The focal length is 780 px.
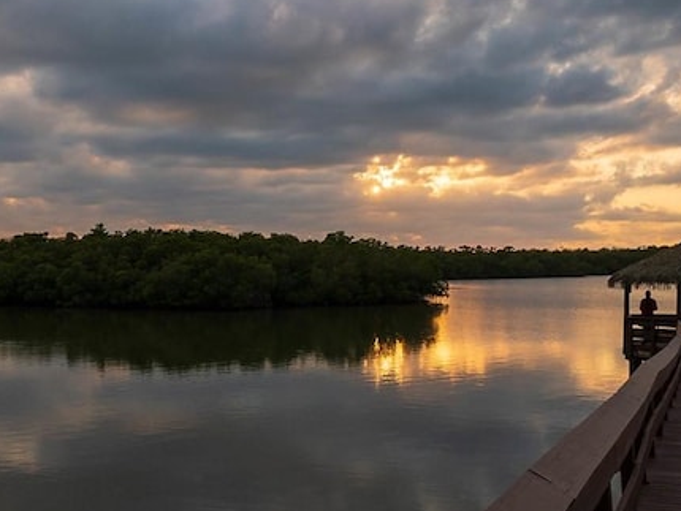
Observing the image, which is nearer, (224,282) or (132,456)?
(132,456)

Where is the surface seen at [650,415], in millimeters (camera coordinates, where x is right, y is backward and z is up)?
(2575, -6506, -1334)

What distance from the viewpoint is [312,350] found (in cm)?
3386

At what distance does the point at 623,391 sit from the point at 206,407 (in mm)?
17353

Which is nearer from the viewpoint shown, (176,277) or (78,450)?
(78,450)

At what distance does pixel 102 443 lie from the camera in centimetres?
1685

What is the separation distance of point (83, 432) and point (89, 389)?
6.05 meters

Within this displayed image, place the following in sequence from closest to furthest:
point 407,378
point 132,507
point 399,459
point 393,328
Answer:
1. point 132,507
2. point 399,459
3. point 407,378
4. point 393,328

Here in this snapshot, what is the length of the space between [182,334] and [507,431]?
26.8 metres

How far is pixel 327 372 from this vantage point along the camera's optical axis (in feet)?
89.5

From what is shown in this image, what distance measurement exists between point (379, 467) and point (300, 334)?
86.3 ft

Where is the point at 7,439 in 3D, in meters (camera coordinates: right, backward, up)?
(-7.63, -17.56, -4.21)

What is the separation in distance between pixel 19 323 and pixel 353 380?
32808 millimetres

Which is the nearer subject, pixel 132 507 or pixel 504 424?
pixel 132 507

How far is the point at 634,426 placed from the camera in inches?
143

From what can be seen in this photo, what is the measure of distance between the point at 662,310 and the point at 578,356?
123 feet

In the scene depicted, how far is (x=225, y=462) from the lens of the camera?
49.6ft

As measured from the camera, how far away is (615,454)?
2.91 m

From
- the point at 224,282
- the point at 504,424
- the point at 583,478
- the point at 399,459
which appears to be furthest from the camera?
the point at 224,282

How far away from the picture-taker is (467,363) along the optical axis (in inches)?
1148

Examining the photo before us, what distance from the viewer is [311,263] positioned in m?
67.1

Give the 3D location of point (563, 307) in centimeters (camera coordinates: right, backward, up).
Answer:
(1661, -5857, -394)

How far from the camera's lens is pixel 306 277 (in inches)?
2571
